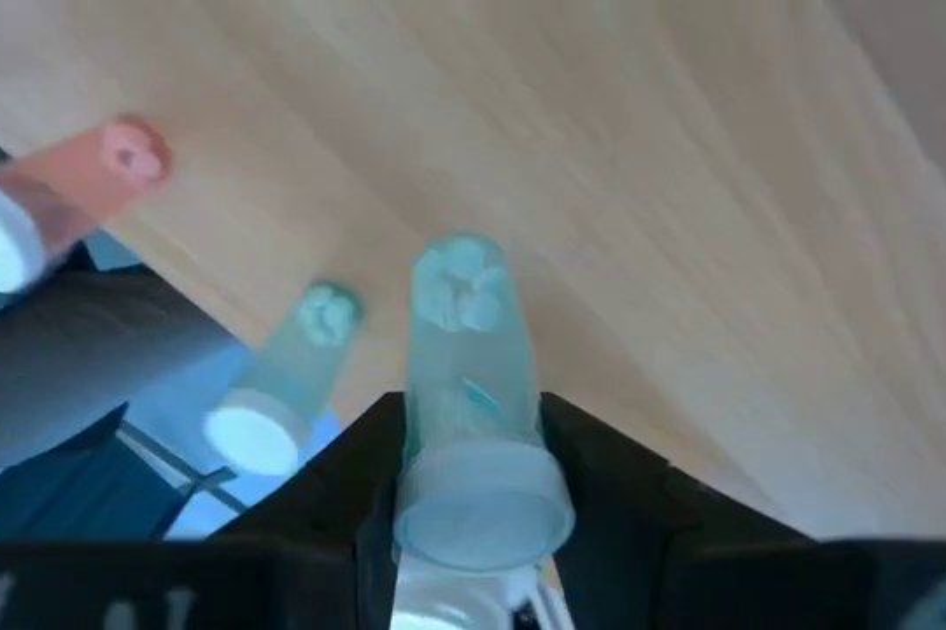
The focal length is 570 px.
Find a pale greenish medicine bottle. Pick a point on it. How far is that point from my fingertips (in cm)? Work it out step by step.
Where the fingertips would meet: at (479, 410), depth ≈ 10.9 cm
Pale greenish medicine bottle: at (258, 426), depth ≈ 14.5 cm
Forward = object depth - fingertip depth = 14.5 - 10.9 = 3.6 cm
Right of the fingertips ≈ -5.3 cm
Down from the fingertips ≈ 1.0 cm
Straight-line distance = sqrt(forward^2 + right^2 + down^2) = sqrt(3.6^2 + (-5.3)^2 + 1.0^2) = 6.5 cm
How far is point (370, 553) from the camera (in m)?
0.07
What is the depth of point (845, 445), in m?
0.18
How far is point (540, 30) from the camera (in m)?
0.13
